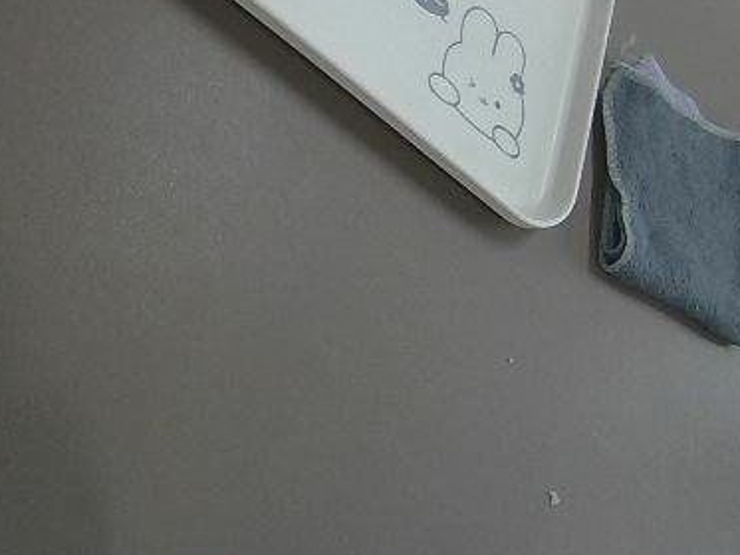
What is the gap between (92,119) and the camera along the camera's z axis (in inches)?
11.22

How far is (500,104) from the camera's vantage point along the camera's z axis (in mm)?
424

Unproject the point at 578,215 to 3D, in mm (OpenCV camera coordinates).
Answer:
(98, -30, 448)

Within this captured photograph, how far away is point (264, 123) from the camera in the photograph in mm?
332

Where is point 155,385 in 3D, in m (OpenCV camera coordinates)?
(-0.066, 0.034, 0.283)

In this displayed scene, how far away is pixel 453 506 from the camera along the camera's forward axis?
357 millimetres

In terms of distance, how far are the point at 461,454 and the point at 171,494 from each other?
128mm

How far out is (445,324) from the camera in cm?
37.3

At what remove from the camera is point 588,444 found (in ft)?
1.370

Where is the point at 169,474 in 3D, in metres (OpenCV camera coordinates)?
(-0.061, 0.060, 0.280)

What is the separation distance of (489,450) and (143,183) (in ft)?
0.576

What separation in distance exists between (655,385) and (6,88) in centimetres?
33.0

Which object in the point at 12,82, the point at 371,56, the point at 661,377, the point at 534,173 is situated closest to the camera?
the point at 12,82

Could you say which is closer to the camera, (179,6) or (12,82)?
(12,82)

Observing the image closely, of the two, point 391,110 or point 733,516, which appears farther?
point 733,516

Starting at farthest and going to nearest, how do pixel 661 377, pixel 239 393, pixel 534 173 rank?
pixel 661 377 → pixel 534 173 → pixel 239 393

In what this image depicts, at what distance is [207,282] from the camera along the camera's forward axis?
303 mm

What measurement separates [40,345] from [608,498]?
0.265 meters

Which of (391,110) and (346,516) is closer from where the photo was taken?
(346,516)

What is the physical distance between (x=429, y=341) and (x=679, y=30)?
29.5 centimetres

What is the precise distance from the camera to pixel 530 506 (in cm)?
38.5

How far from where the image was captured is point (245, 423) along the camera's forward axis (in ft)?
0.991

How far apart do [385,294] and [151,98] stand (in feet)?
0.382
